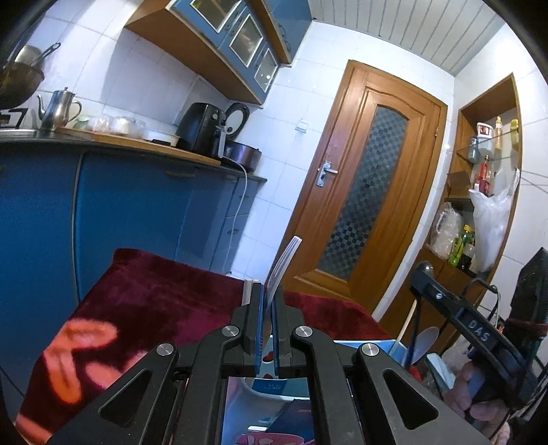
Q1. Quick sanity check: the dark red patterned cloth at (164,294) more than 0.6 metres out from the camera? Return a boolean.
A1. false

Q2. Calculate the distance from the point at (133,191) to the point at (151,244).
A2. around 0.231 metres

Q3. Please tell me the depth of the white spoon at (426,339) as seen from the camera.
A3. around 0.159 metres

